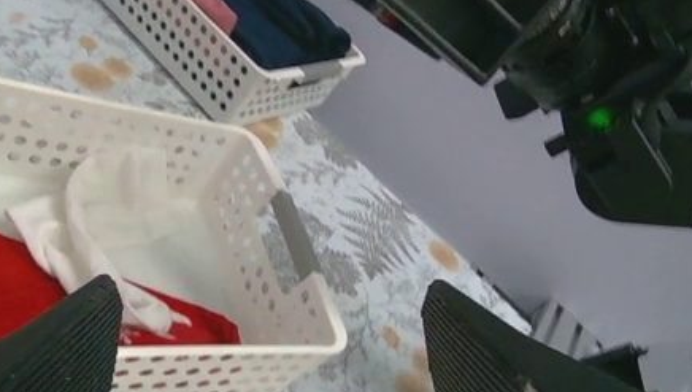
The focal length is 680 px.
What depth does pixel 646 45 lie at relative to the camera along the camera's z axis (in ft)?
1.104

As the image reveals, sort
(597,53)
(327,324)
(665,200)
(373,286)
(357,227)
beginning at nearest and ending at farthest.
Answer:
1. (597,53)
2. (665,200)
3. (327,324)
4. (373,286)
5. (357,227)

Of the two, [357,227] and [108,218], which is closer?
[108,218]

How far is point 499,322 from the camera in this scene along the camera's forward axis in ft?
0.388

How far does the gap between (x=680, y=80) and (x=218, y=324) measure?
32.3cm

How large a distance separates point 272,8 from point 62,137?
0.389 m

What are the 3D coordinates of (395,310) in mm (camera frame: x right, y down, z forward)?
(45, 107, 646)

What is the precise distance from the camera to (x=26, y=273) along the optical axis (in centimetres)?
41.8

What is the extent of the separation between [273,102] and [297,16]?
0.452 feet

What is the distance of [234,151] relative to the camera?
55.2 centimetres

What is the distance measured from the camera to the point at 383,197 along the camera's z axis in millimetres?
779

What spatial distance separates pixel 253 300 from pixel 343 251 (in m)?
0.170

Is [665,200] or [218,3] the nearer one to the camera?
[665,200]

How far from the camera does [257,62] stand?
27.09 inches

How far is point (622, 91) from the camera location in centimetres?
34.8

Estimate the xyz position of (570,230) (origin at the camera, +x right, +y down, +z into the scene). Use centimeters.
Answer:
(25.6, 4.1, 81.1)

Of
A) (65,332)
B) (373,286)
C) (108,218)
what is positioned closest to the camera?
(65,332)

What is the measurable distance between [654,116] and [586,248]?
1.579 ft

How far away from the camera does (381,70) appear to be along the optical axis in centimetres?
84.7

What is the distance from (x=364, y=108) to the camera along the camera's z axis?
2.847 ft

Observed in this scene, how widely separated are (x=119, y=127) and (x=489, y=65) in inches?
12.42

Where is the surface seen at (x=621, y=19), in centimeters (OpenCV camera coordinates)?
(12.9, -8.3, 33.4)

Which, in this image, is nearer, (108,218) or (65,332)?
(65,332)
